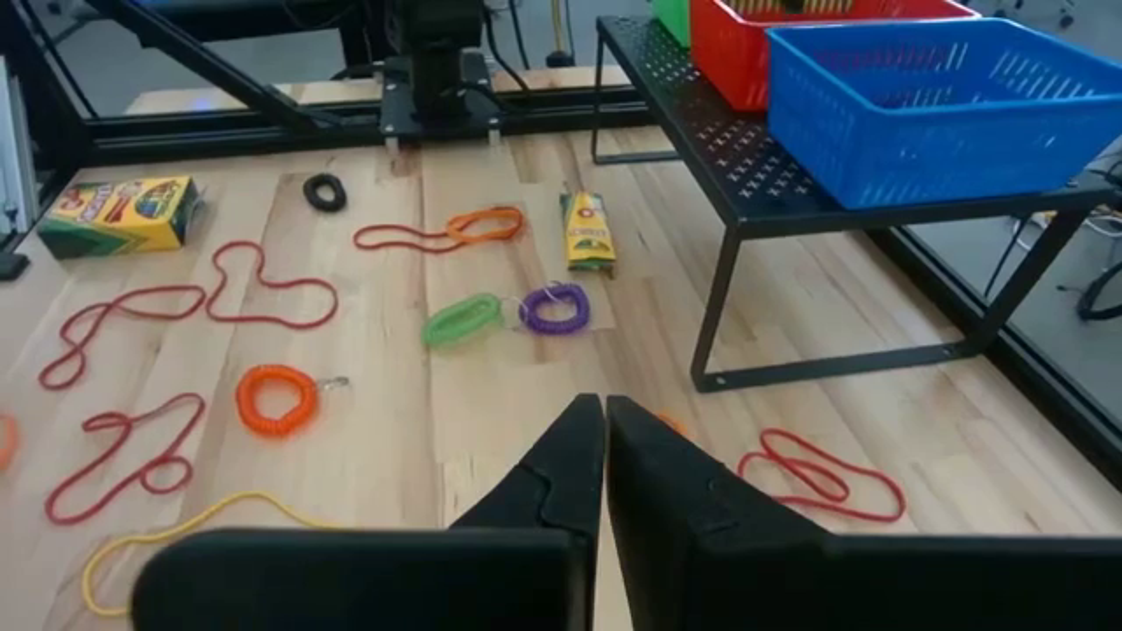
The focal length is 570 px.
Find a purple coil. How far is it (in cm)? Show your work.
Pixel: (567, 290)
Edges: (523, 309), (589, 309)
Size in pixels = 589 - 523 = 66 px
True size: about 4.9 cm
Distance from the camera = focal length * true size / size in pixels = 570 * 4.9 / 66 = 42.3 cm
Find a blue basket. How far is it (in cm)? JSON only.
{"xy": [940, 111], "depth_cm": 23.6}
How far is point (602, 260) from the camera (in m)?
0.451
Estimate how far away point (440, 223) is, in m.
0.502
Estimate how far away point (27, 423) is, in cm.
34.4
